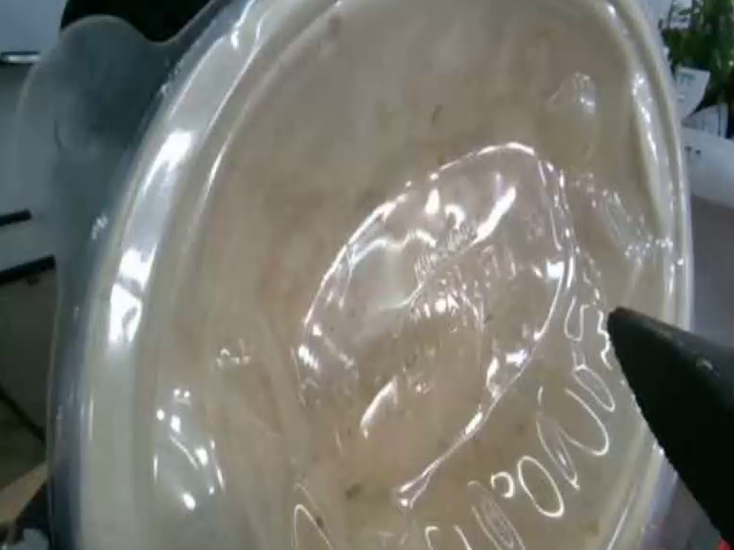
the point at x=705, y=321 camera range (centimetres): 33.4
closest to lens, the point at x=16, y=357 or the point at x=715, y=154: point at x=715, y=154
the point at x=717, y=206 camera depth (centimetres): 30.9
the point at x=44, y=327 range from camera (centimetres): 189.3
est. distance the point at x=717, y=206 to the point at x=2, y=420 (centimetres): 189.7
the point at x=2, y=420 depth from viewpoint (centimetres): 149.9
sensor-to-point at x=728, y=170 distance (centimetres): 30.7
spatial distance the point at x=705, y=321 to the point at x=728, y=170 (centimetres): 8.3
